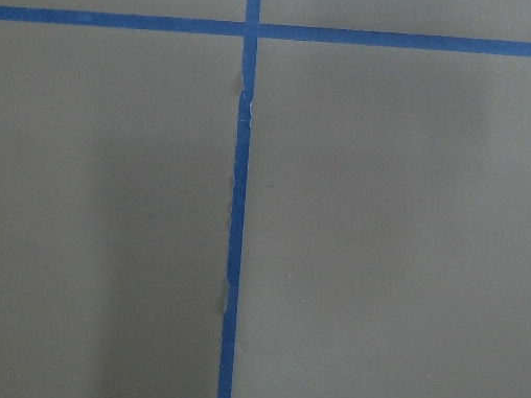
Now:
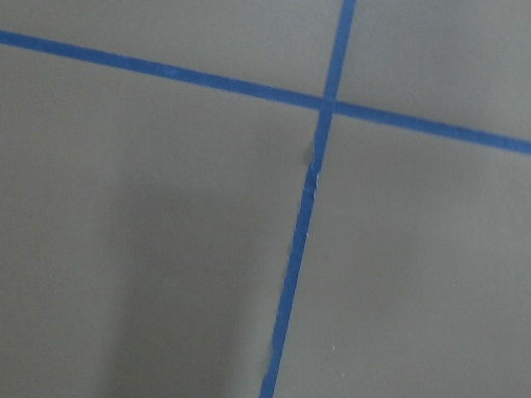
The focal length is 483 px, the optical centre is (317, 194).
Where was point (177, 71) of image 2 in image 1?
[91, 16]
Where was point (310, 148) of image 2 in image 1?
[239, 77]
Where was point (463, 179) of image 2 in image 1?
[401, 87]
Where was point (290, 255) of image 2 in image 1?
[233, 189]
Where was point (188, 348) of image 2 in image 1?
[145, 294]
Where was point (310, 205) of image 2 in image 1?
[247, 135]
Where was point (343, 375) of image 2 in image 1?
[303, 301]
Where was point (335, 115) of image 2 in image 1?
[259, 39]
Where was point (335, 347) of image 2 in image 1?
[291, 275]
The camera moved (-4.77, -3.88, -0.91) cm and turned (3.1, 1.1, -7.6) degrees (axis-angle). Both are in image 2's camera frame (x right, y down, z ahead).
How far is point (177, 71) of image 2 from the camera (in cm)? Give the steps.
Same point in image 1: (91, 16)
Lens distortion: small
Corrected for the turn = (91, 16) rotated by (-3.1, -1.1, 7.6) degrees = (108, 15)
Parallax in x = 108 − 177 = -69 px
Pixels from centre = 108 − 317 = -209 px
Depth = (focal length × move right − pixels from centre × move ahead) / parallax = (483 × (-4.77) − (-209) × (-0.91)) / (-69) = (-2303.91 − 190.19) / (-69) = -2494.1 / (-69) = 36.1 cm
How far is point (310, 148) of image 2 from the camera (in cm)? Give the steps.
Same point in image 1: (239, 77)
Lens distortion: small
Corrected for the turn = (239, 77) rotated by (-3.1, -1.1, 7.6) degrees = (245, 94)
Parallax in x = 245 − 310 = -65 px
Pixels from centre = 245 − 317 = -72 px
Depth = (focal length × move right − pixels from centre × move ahead) / parallax = (483 × (-4.77) − (-72) × (-0.91)) / (-65) = (-2303.91 − 65.52) / (-65) = -2369.43 / (-65) = 36.5 cm
